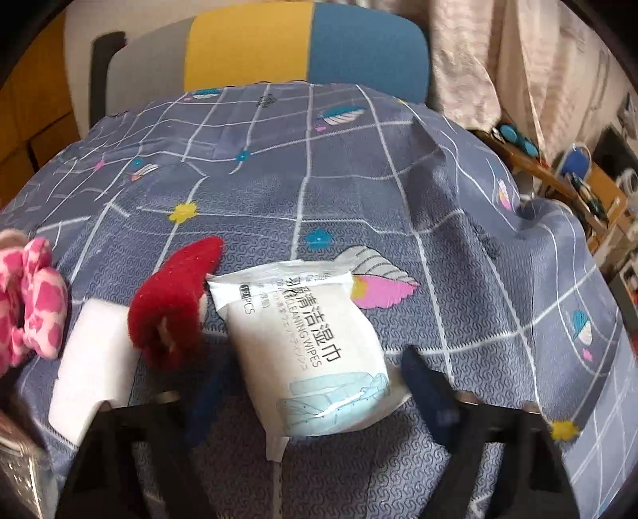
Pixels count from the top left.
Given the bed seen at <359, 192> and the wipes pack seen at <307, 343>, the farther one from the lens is the bed.
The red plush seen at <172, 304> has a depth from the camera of 97mm.
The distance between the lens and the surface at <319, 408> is 90mm.
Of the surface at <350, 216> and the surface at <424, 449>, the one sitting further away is the surface at <350, 216>.
